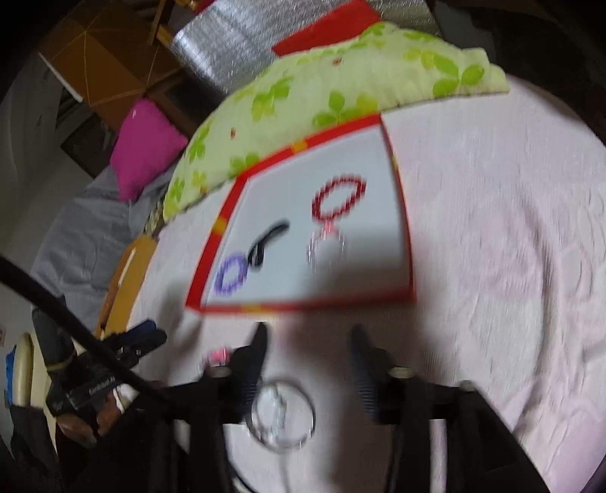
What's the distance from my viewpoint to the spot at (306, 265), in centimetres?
22.9
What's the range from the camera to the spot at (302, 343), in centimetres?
19.5
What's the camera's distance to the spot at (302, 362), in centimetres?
18.6
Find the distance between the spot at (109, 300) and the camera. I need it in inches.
20.0
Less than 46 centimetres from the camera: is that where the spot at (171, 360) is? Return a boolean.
true
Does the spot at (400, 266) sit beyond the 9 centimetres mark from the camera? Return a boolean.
true
